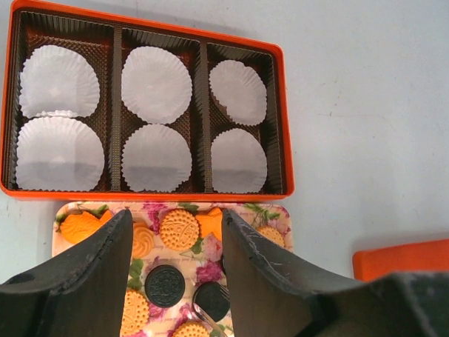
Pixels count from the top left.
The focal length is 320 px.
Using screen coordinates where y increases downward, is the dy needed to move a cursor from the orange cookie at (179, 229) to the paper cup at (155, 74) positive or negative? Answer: negative
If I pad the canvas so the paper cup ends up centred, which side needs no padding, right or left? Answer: right
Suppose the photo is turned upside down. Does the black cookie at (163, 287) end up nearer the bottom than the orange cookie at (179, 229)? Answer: no
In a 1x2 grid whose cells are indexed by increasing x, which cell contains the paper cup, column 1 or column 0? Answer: column 0
